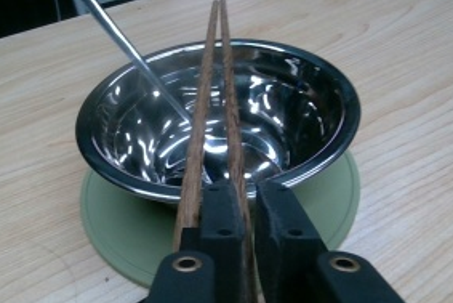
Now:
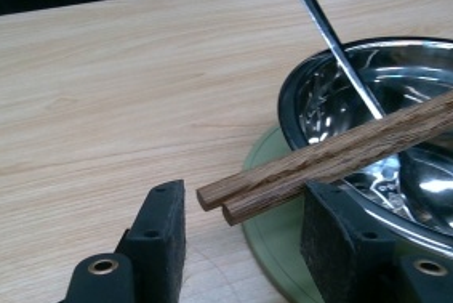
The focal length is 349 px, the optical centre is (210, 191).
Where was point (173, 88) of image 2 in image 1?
[35, 116]
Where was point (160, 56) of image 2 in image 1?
[26, 89]
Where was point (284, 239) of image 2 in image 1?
[114, 223]
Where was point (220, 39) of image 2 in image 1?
[81, 65]
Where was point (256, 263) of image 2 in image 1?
[92, 247]
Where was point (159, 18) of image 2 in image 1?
[27, 54]
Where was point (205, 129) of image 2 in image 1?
[60, 146]
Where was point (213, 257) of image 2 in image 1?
[56, 250]
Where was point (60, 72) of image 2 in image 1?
out of view
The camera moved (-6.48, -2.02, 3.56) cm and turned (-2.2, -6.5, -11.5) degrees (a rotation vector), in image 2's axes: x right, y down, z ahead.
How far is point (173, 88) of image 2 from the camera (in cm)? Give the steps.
In image 1: (35, 116)
Lens distortion: small
Corrected for the turn = (35, 116) rotated by (2.2, 6.5, 11.5) degrees = (99, 77)
Shift in x = 99 - 173 = -74 px
Pixels from centre = 99 - 210 = -111 px
Depth = (focal length · move right - pixels from centre · move ahead) / shift = (349 · (-6.48) - (-111) · 3.56) / (-74) = (-2261.52 - (-395.16)) / (-74) = -1866.36 / (-74) = 25.2 cm
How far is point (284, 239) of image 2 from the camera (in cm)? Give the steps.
In image 1: (114, 223)
Lens distortion: small
Corrected for the turn = (114, 223) rotated by (2.2, 6.5, 11.5) degrees = (152, 194)
Shift in x = 152 - 284 = -132 px
Pixels from centre = 152 - 210 = -58 px
Depth = (focal length · move right - pixels from centre · move ahead) / shift = (349 · (-6.48) - (-58) · 3.56) / (-132) = (-2261.52 - (-206.48)) / (-132) = -2055.04 / (-132) = 15.6 cm
